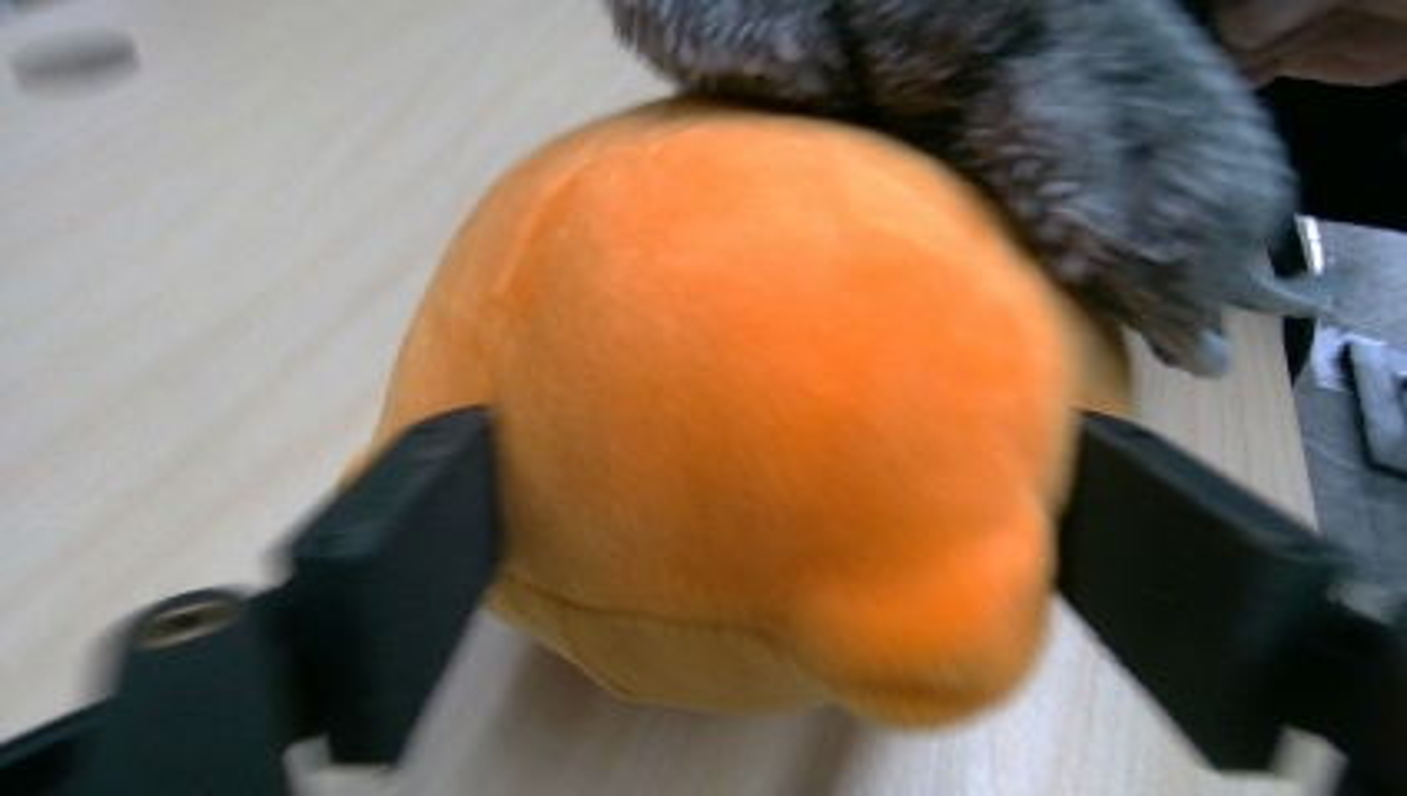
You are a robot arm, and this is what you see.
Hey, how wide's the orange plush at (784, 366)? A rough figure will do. 8cm
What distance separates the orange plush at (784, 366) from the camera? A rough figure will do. 7cm
